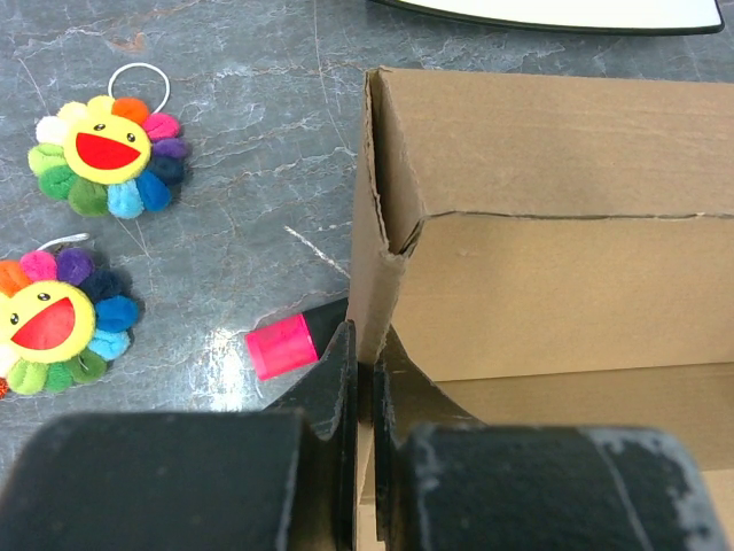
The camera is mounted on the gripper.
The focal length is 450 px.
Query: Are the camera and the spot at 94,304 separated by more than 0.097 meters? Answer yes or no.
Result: Yes.
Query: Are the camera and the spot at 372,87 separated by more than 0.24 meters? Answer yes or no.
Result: No.
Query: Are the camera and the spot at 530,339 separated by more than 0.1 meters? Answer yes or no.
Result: Yes.
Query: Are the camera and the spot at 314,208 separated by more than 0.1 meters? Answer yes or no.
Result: Yes.
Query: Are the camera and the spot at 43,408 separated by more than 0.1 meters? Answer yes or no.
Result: Yes.
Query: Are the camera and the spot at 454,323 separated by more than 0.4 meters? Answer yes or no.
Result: No.
